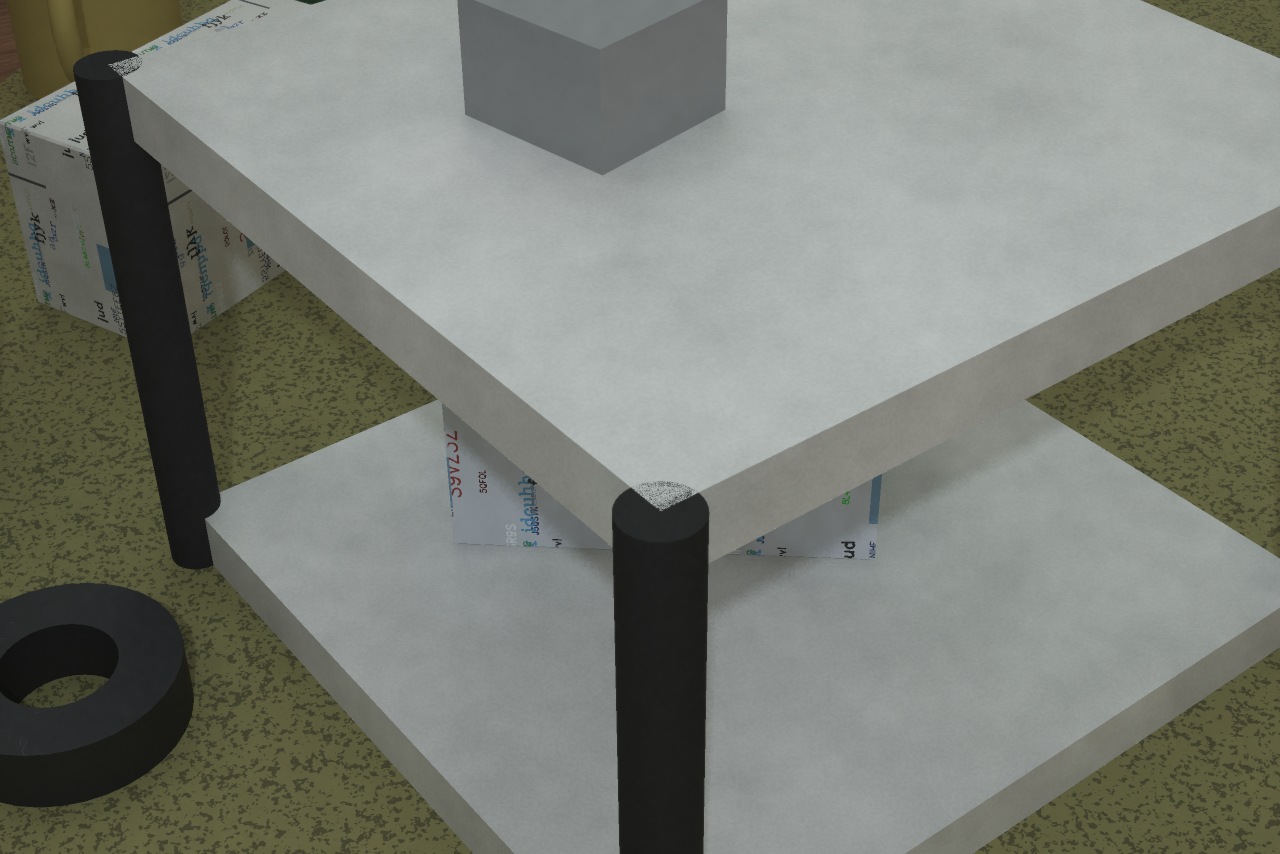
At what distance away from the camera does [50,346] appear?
661mm

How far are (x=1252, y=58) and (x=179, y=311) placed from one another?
288 millimetres

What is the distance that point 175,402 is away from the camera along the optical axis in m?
0.530

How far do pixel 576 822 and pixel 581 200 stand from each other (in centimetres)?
15.2

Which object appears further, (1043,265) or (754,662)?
(754,662)

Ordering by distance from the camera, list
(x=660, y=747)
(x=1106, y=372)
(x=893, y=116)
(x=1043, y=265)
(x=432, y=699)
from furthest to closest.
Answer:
(x=1106, y=372)
(x=432, y=699)
(x=893, y=116)
(x=1043, y=265)
(x=660, y=747)

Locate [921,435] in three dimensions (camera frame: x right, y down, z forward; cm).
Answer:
(5.5, 0.2, 37.2)

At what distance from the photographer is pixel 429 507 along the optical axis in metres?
0.559

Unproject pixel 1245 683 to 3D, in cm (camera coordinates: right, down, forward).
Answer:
(16.7, 7.1, 52.3)

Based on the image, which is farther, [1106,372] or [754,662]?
[1106,372]

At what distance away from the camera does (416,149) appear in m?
0.440

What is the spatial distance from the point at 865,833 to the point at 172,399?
0.735 ft

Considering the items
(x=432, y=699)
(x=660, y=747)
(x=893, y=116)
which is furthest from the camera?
(x=432, y=699)

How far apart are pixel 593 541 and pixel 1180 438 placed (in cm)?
20.3

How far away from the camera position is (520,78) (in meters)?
0.434

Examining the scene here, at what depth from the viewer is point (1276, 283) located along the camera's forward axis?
687 millimetres

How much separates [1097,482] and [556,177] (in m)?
0.220

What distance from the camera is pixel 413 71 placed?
47.3 cm

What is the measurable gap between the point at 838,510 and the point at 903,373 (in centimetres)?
16.6

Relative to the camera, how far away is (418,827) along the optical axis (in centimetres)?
48.4

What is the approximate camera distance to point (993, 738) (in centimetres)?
48.2

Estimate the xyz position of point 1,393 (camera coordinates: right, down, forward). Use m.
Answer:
(-0.214, -0.011, 0.639)
